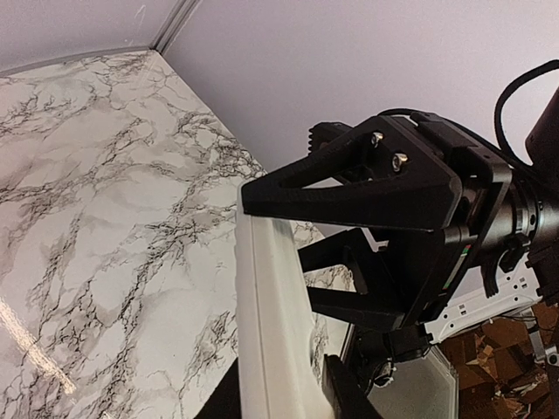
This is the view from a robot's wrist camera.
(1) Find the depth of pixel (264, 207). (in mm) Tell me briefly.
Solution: Somewhere near 110 mm.
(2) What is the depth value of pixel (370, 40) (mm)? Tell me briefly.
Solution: Close to 452 mm.
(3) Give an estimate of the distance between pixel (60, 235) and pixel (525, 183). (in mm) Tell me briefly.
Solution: I get 413 mm.
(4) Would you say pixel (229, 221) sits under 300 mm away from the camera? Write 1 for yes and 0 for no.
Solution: 0
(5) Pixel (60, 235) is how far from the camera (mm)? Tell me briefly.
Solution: Close to 264 mm.
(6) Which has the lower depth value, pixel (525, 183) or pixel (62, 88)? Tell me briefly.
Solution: Going with pixel (525, 183).
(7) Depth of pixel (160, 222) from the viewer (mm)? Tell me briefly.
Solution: About 372 mm from the camera.
